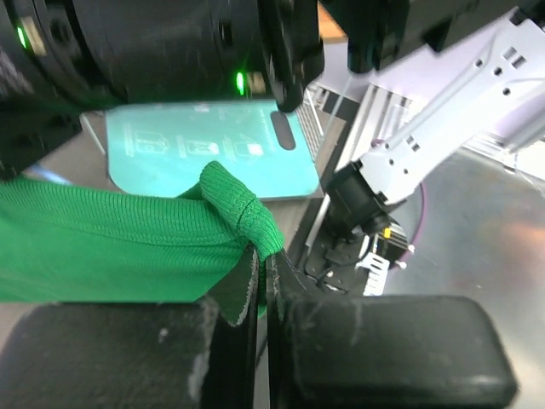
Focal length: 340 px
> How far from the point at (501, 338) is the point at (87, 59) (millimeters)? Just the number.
597
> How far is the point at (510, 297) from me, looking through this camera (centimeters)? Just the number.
51.2
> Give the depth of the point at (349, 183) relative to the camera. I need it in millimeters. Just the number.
394
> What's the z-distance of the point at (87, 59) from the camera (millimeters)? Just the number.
92
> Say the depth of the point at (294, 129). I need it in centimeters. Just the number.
57.5
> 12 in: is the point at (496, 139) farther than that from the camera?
yes
